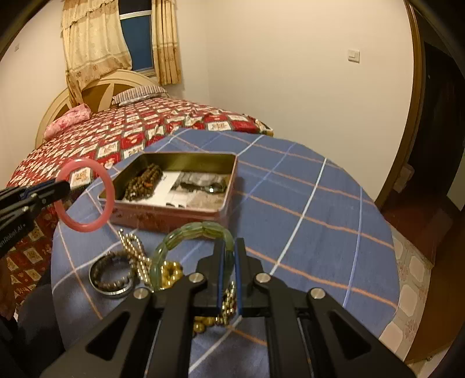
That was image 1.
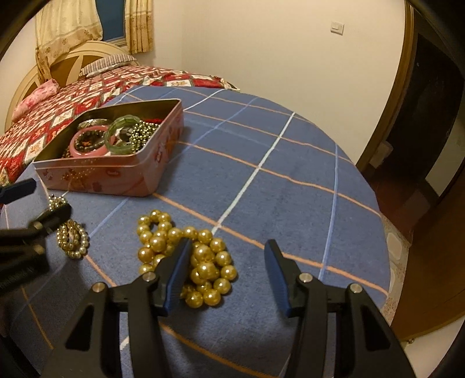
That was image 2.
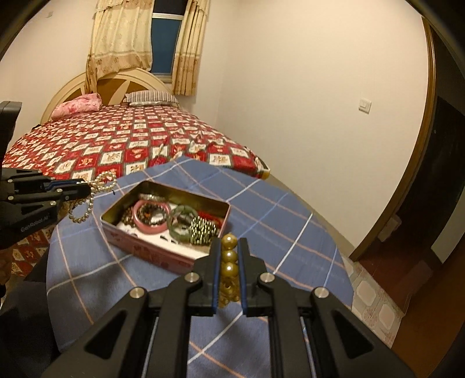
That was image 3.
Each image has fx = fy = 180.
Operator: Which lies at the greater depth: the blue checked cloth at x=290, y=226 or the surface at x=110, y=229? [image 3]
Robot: the blue checked cloth at x=290, y=226
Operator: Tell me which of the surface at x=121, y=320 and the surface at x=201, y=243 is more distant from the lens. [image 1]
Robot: the surface at x=201, y=243
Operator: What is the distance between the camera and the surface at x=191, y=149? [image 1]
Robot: 42.5cm
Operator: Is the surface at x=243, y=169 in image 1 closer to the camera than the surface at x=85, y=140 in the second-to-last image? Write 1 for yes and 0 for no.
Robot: 0
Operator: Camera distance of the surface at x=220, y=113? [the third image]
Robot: 246.0cm
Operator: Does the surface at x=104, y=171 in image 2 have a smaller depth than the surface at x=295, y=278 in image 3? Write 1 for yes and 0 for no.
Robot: 1
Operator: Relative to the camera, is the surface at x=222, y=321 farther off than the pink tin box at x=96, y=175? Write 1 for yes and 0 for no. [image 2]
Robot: 0
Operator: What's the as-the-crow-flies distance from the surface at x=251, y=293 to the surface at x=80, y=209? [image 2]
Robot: 18.7cm
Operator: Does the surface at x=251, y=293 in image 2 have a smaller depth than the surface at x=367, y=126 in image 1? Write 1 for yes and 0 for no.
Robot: 1
